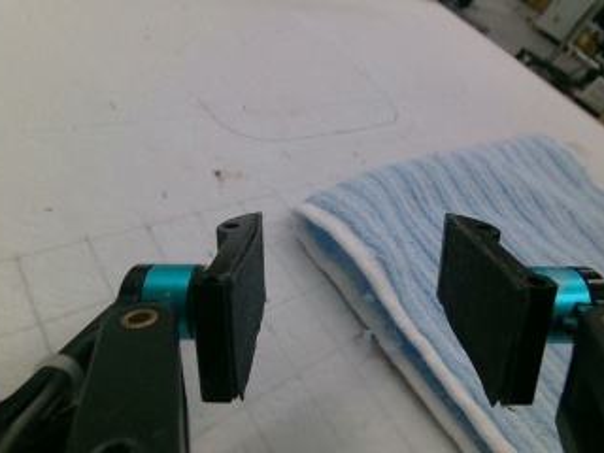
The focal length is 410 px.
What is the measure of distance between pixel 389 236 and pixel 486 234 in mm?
92

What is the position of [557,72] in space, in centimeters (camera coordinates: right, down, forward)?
(194.6, -117.1, 303.5)

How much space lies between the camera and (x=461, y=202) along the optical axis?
0.745ft

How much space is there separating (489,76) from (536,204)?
23.5cm

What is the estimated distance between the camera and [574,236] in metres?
0.25

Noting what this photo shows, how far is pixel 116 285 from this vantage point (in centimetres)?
13.1

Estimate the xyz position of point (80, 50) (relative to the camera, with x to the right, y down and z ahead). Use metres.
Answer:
(-0.110, -0.088, 0.205)

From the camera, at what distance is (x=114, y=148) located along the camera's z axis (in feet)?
0.56

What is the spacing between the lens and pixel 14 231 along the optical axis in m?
0.13

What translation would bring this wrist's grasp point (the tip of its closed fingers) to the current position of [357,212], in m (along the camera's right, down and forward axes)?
(0.011, -0.014, 0.063)

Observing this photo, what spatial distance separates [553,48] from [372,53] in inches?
161.56

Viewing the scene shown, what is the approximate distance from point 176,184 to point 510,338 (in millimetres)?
136

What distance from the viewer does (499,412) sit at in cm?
14.5

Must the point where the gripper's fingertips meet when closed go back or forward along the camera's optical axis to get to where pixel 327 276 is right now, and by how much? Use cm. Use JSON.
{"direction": "forward", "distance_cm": 5.1}

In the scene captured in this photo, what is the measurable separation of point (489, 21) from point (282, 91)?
152.86 inches

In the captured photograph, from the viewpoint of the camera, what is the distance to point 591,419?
0.06 meters

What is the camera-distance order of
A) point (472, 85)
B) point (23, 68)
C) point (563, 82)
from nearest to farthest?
point (23, 68) → point (472, 85) → point (563, 82)

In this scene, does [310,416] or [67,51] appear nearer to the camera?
[310,416]

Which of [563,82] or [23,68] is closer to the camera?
[23,68]

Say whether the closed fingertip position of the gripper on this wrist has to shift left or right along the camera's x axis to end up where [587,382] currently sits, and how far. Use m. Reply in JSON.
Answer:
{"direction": "right", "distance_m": 0.032}

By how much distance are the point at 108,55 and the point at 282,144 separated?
0.10 meters

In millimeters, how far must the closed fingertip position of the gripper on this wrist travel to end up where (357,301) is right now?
51

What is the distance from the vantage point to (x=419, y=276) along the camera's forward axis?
176mm

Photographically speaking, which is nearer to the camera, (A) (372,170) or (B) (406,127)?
(A) (372,170)

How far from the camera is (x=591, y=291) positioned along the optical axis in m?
0.07

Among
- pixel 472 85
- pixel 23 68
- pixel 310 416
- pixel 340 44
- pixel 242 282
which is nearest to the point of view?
pixel 242 282

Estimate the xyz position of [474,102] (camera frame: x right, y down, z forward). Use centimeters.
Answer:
(15.3, -11.0, 35.8)
